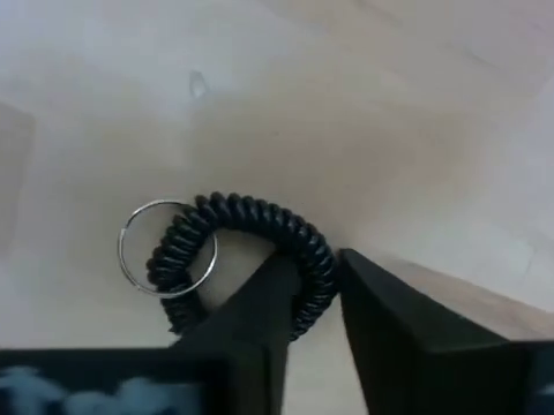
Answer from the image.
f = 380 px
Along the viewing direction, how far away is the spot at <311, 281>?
10.4 cm or so.

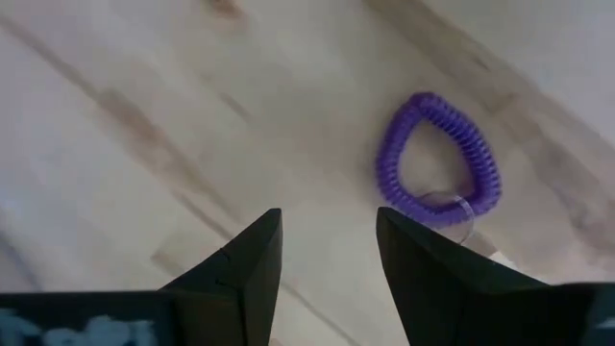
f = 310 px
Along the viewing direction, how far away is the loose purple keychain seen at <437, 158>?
12.4 cm or so.

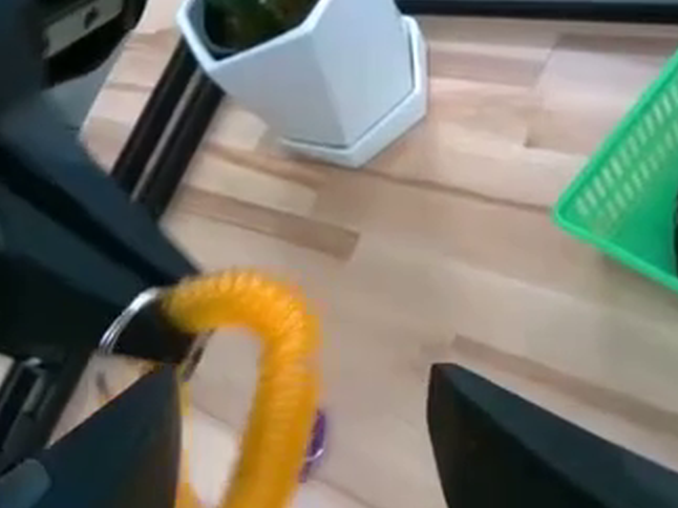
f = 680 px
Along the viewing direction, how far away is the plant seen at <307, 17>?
40.7 cm or so.

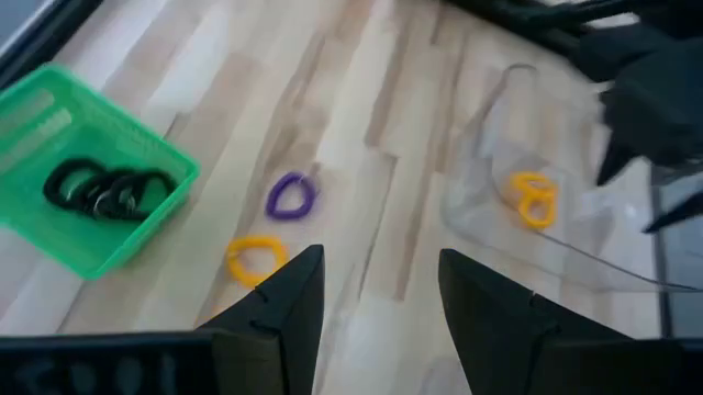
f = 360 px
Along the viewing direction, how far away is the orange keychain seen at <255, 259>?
33.1 cm or so.

